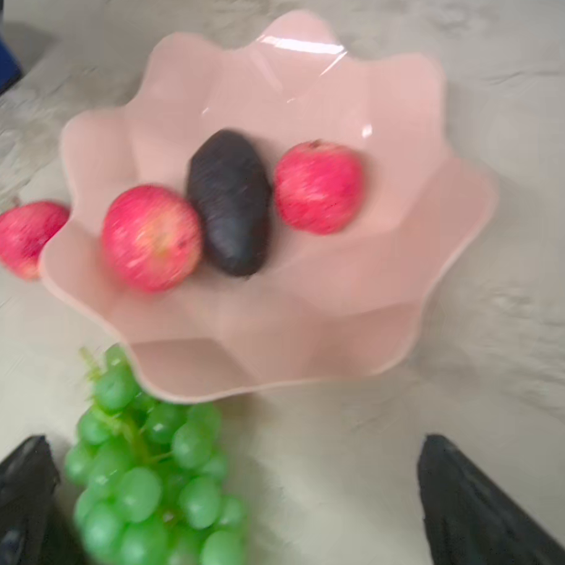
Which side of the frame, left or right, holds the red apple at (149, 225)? Left.
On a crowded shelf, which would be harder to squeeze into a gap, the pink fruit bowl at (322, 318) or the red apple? The pink fruit bowl.
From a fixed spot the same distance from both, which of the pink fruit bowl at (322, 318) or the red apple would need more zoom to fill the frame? The red apple.
